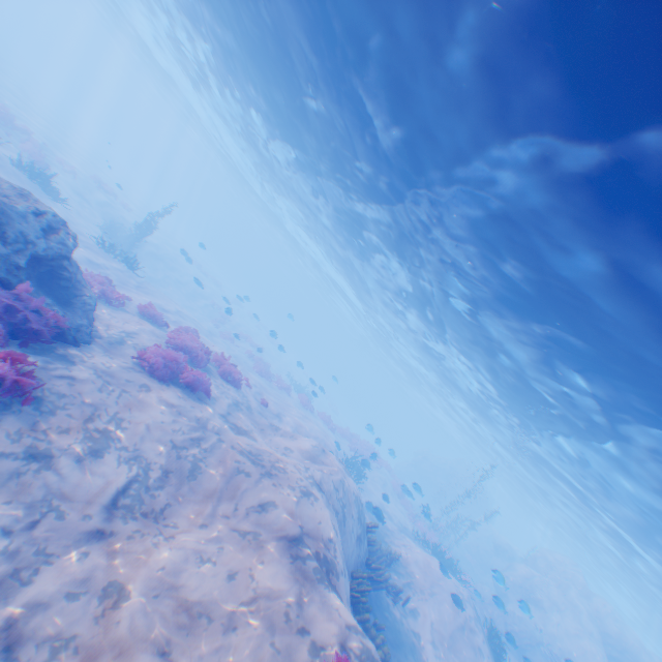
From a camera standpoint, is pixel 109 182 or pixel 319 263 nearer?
pixel 109 182

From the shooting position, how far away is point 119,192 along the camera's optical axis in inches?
1405

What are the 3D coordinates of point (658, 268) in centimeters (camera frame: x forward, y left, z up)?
(761, -752, 144)

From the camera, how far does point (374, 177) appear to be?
50.6 feet

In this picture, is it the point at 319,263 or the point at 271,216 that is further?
the point at 271,216

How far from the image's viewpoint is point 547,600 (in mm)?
24578

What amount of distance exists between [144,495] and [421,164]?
12773 mm

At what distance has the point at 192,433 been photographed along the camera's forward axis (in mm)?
8508

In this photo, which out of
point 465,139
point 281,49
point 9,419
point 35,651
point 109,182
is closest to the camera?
point 35,651

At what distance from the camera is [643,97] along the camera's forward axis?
18.7 ft

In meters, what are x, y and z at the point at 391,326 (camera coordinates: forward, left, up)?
(36.19, -6.62, 0.51)

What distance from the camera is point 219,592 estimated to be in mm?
5109

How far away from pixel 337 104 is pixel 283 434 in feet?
44.6

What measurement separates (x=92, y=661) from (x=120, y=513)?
7.59 feet

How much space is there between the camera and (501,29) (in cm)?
674

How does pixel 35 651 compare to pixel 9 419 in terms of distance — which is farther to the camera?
pixel 9 419

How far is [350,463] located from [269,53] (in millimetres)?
24406

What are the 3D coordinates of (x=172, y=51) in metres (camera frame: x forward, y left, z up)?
(28.98, 13.90, 24.50)

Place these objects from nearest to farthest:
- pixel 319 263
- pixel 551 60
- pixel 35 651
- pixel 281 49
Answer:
pixel 35 651 < pixel 551 60 < pixel 281 49 < pixel 319 263

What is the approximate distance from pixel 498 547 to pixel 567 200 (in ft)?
123

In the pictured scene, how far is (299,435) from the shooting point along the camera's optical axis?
13555 millimetres

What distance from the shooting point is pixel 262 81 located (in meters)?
18.0

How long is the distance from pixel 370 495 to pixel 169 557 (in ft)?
65.2
